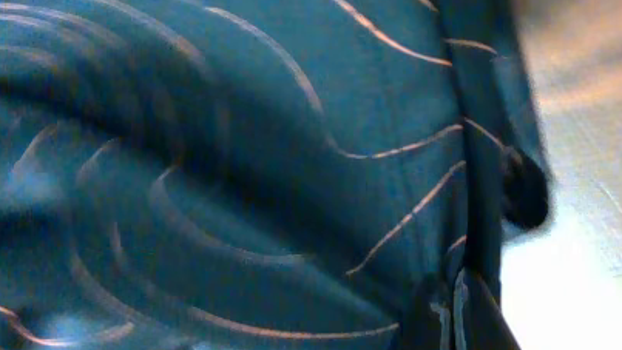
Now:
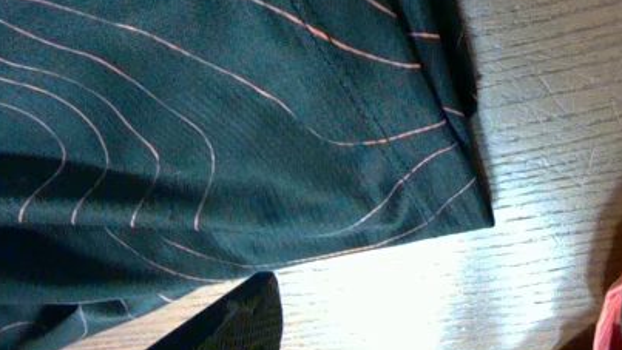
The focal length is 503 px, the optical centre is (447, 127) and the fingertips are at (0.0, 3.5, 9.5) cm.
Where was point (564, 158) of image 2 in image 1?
[621, 254]
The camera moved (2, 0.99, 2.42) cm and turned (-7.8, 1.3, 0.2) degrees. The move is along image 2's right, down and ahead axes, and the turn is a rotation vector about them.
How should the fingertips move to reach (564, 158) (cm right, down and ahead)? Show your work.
Match in image 1: (621, 254)
Lens distortion: small
Without the rotation = (621, 254) rotated by (7.8, -1.3, -0.2) degrees = (605, 182)
Parallax in x = 605 - 564 = 41 px
Pixels from centre = 605 - 447 = 158 px
Depth = (focal length * move right - pixels from centre * move ahead) / parallax = (503 * 2 - 158 * 2.42) / 41 = (1006 - 382.36) / 41 = 623.64 / 41 = 15.2 cm
Right of the camera = (x - centre x) * depth / focal length = (564 - 447) * 15.2 / 503 = 3.5 cm
Down from the camera = (y - centre y) * depth / focal length = (158 - 127) * 15.2 / 503 = 0.9 cm
Offset = (right, down, depth) - fingertips = (3.5, 0.9, 15.2) - (0.0, 3.5, 9.5) = (3.5, -2.6, 5.7) cm
Between the fingers? no
